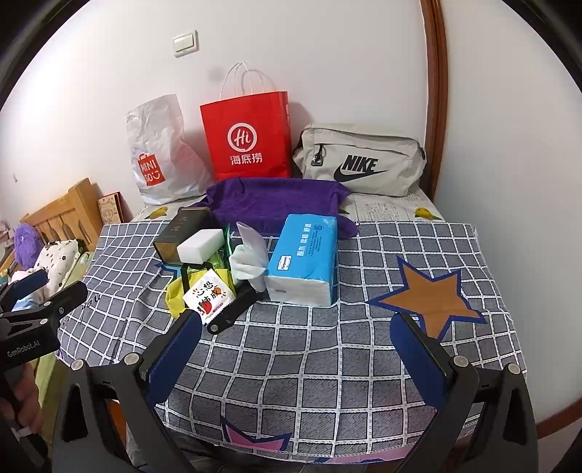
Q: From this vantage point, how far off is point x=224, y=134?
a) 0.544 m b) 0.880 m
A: a)
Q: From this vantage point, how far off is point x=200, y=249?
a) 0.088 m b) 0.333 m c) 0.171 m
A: b)
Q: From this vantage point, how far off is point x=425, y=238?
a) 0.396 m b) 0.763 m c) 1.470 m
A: a)
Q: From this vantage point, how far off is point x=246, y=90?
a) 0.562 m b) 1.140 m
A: a)
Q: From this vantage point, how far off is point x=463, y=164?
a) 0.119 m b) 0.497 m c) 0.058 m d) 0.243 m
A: b)
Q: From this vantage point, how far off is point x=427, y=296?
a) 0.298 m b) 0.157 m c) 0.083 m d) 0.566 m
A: a)
